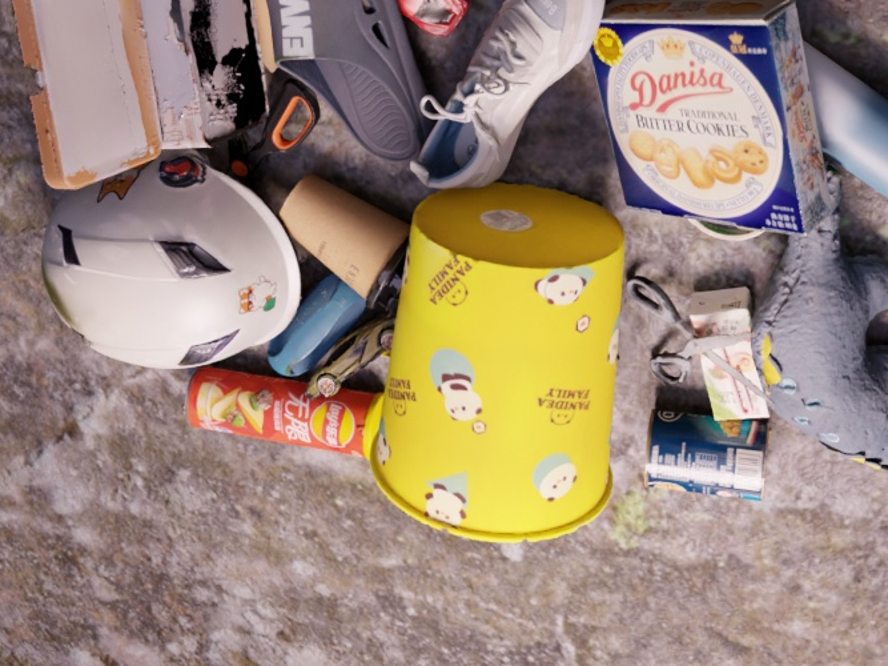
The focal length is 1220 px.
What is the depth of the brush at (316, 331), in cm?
123.3
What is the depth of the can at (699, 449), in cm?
116.2
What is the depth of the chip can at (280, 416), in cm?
131.3
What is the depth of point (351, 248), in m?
1.127
